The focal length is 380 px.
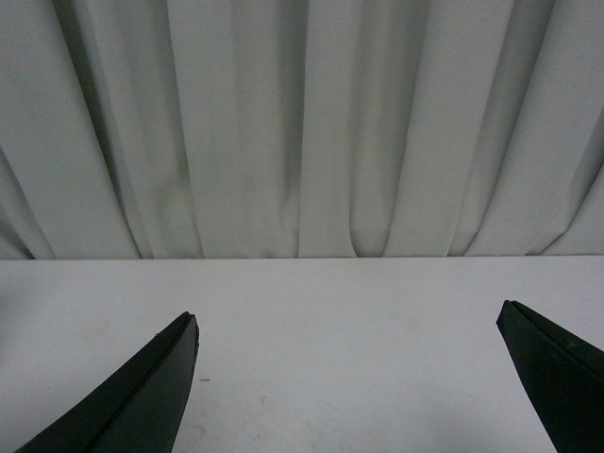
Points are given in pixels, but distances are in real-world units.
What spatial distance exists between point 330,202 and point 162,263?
269mm

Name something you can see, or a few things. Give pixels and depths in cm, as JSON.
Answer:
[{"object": "curtain", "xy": [302, 124], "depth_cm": 44.0}]

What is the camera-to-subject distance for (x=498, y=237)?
1.750ft

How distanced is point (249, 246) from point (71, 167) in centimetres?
25.4

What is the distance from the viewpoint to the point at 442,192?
0.472 m

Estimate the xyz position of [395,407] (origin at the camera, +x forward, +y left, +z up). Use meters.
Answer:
(0.356, -0.089, -0.168)

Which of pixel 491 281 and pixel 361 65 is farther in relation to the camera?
pixel 491 281

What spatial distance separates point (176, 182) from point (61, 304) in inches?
8.60

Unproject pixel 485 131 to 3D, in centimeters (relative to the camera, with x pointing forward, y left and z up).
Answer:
(44.4, -21.8, 11.8)

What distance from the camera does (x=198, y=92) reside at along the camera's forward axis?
1.325ft

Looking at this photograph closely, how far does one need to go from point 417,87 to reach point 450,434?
13.46 inches

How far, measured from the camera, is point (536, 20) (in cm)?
37.8

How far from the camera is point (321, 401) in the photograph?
1.186 ft

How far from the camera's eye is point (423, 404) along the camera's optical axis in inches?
14.10

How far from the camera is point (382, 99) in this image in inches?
16.64

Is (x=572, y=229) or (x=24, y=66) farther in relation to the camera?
(x=572, y=229)

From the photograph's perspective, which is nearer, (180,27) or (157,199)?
(180,27)

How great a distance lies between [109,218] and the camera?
0.528 metres
